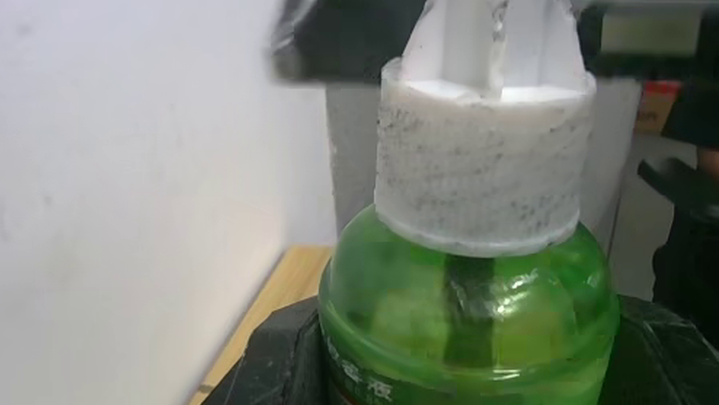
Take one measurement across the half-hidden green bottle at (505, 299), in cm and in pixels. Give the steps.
Actual size ≈ 3.9 cm
Edges: (323, 278), (618, 312)
Size in pixels = sqrt((618 - 323)^2 + (312 - 278)^2) = 297 px
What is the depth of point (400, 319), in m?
0.067
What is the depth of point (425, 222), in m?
0.064
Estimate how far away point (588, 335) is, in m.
0.070
